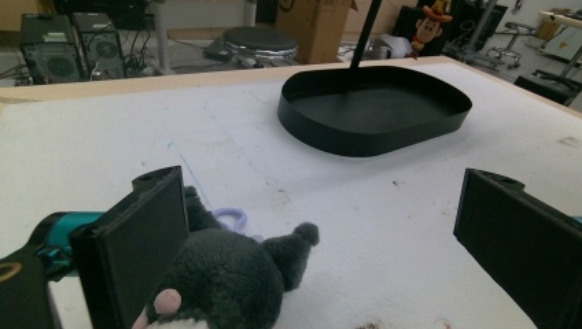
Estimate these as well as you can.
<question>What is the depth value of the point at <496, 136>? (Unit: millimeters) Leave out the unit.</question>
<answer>424</answer>
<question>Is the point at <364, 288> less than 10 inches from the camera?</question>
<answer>yep</answer>
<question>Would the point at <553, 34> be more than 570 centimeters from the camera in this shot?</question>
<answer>nope</answer>
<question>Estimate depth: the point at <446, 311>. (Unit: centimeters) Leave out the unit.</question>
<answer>19.4</answer>
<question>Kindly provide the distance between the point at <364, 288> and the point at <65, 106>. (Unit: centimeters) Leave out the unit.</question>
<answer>33.6</answer>
